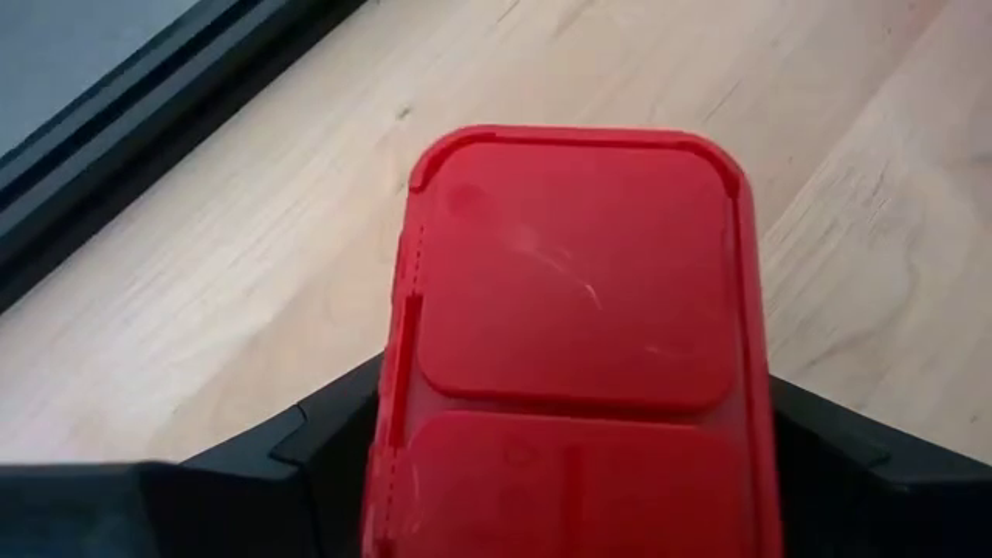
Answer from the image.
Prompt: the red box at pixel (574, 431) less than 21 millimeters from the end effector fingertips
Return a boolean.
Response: False

